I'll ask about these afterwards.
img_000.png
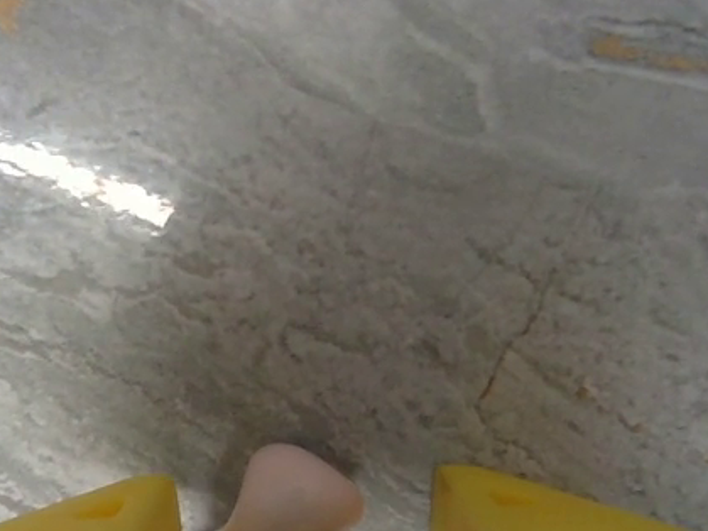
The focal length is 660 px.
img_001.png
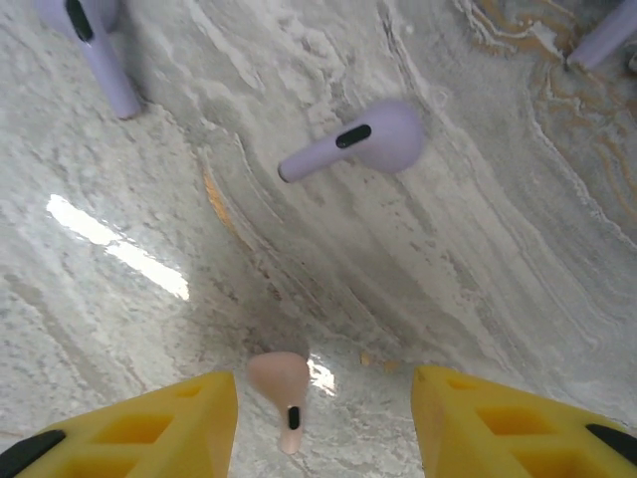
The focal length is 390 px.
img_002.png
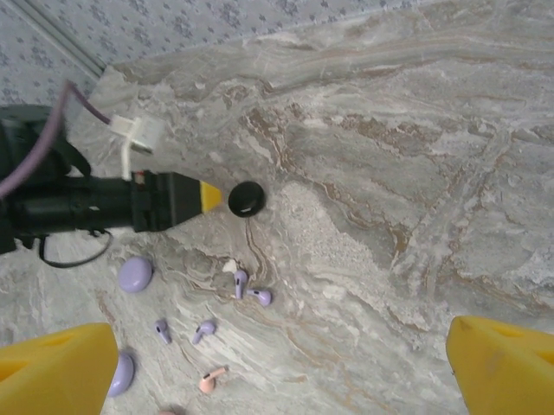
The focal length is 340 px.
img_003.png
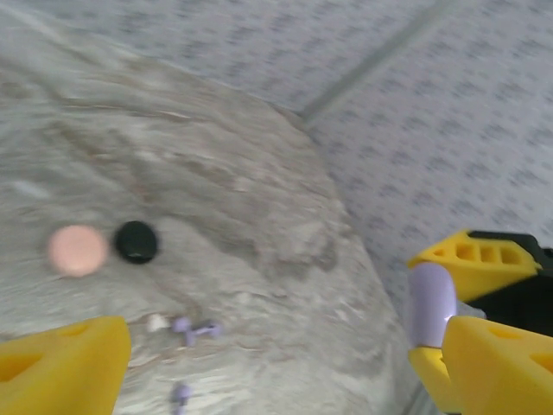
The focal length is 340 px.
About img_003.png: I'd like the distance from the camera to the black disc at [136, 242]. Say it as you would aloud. Thirty-six centimetres.
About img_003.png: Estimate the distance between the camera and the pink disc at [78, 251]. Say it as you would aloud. Thirty-one centimetres.
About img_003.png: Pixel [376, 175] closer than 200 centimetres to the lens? Yes.
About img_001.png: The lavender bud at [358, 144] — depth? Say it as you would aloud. Eight centimetres.
